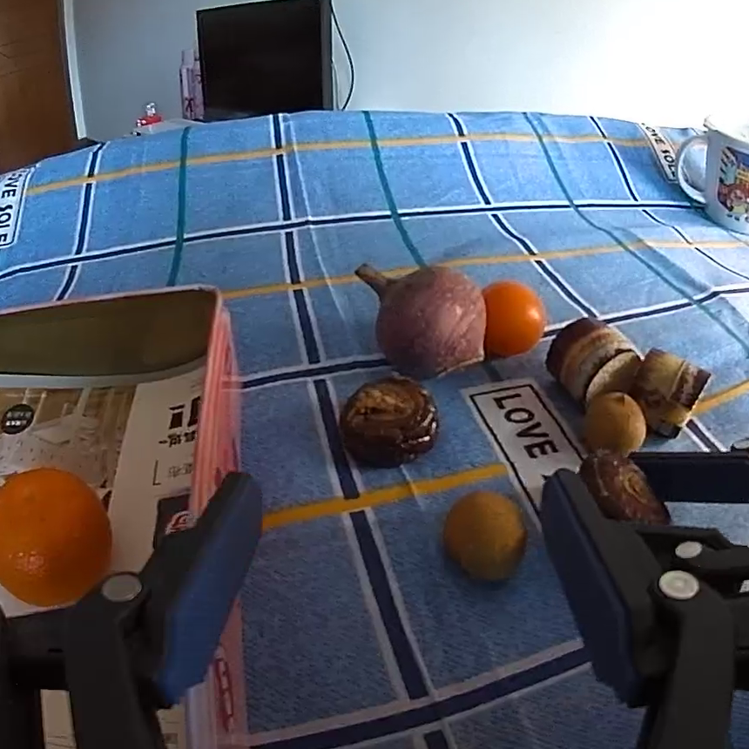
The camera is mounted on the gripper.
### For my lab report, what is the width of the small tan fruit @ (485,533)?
0.026 meters

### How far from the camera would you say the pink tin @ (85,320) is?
0.208 meters

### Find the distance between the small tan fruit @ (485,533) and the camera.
0.148 meters

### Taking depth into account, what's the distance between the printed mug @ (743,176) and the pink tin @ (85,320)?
0.502 meters

